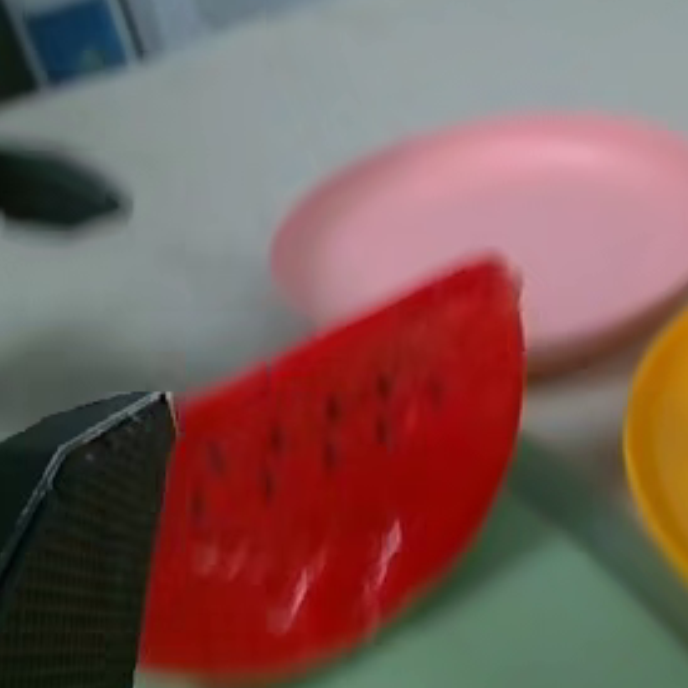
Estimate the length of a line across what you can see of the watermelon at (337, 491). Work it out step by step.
Physical span ≈ 7.5 cm
Edge pixels: (275, 362), (395, 613)
Span in the image = √((395 − 275)² + (613 − 362)²) = 278 px
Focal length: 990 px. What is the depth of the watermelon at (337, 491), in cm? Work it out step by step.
Depth = focal length × physical span / span in the image = 990 × 7.5 / 278 = 26.7 cm
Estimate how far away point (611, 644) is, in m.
0.248
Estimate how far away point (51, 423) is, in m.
0.084
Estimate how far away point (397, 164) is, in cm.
49.3
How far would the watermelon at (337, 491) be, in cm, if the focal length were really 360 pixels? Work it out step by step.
Depth = focal length × physical span / span in the image = 360 × 7.5 / 278 = 9.7 cm
